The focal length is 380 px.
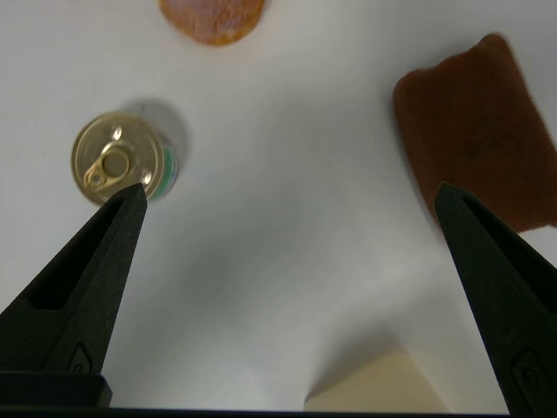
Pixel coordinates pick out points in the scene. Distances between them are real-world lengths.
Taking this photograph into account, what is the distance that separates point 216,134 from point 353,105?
0.335 feet

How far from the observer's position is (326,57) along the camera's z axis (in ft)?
0.90

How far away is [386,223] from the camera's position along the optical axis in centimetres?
27.8

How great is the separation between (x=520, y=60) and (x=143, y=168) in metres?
0.27

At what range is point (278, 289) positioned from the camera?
28.3 cm

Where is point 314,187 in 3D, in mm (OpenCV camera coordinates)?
(26, -16, 279)

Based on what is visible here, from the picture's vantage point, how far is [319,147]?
277mm

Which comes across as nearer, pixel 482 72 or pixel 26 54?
pixel 482 72

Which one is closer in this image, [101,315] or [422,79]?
[101,315]

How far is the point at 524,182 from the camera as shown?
21.7 centimetres

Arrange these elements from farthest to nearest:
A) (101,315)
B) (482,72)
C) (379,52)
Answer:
1. (379,52)
2. (482,72)
3. (101,315)

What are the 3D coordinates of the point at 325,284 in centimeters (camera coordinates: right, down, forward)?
(3.4, 5.6, 28.2)

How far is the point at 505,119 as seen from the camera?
0.22 meters

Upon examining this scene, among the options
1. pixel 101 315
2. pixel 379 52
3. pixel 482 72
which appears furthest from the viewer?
pixel 379 52

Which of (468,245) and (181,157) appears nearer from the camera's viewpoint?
(468,245)

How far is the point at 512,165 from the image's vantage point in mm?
217

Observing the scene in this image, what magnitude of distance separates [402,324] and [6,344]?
0.871ft

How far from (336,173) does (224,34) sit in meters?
0.12

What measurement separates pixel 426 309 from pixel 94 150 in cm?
26.0

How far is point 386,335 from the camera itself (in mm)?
282

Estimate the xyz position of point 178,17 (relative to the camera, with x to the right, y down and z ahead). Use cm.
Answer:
(-6.4, -12.2, 23.7)

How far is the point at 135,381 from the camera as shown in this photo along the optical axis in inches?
11.46

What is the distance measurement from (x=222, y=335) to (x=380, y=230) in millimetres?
143
